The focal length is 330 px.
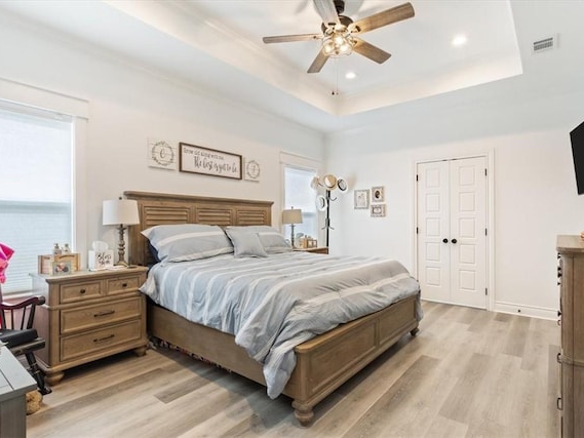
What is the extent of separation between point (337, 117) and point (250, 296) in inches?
145

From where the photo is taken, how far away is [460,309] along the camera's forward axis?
4.39 m

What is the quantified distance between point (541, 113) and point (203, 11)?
406 centimetres

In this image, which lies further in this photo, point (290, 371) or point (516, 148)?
point (516, 148)

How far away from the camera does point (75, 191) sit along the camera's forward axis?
302 cm

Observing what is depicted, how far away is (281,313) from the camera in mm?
2027

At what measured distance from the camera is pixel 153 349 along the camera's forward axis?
3091 millimetres

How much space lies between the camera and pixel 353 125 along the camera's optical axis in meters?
5.49

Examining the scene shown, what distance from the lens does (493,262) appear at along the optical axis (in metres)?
4.31

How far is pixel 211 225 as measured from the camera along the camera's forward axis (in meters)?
4.04

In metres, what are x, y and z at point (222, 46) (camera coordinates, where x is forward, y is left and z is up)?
(3.31, 0.70, 1.74)

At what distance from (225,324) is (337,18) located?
2.42m

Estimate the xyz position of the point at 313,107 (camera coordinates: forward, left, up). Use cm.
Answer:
(460, -31, 158)

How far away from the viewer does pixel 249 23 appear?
126 inches

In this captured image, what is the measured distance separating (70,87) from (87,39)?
0.46 m

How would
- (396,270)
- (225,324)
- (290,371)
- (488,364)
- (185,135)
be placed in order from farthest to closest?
(185,135)
(396,270)
(488,364)
(225,324)
(290,371)

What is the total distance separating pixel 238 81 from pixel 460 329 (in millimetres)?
3753

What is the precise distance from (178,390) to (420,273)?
3835mm

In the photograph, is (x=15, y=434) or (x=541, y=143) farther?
(x=541, y=143)

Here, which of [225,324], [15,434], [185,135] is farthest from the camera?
[185,135]

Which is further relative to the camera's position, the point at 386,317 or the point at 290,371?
the point at 386,317

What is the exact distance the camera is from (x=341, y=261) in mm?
3292

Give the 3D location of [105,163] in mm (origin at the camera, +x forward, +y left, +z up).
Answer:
(3221, 1811, 538)
